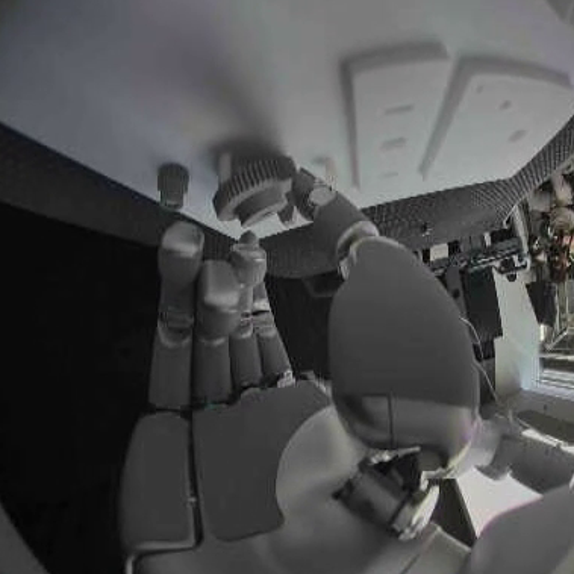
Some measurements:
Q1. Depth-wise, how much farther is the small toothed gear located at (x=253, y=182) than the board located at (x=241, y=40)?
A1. 55 mm

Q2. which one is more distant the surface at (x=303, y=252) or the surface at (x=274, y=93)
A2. the surface at (x=303, y=252)

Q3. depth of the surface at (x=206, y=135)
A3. 100 mm

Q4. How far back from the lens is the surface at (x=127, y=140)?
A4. 85 mm

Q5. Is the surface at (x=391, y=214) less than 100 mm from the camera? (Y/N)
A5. N

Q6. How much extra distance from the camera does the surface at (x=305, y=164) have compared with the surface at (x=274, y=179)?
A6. 25 mm

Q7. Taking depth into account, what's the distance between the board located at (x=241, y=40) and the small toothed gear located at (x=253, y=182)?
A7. 62 mm

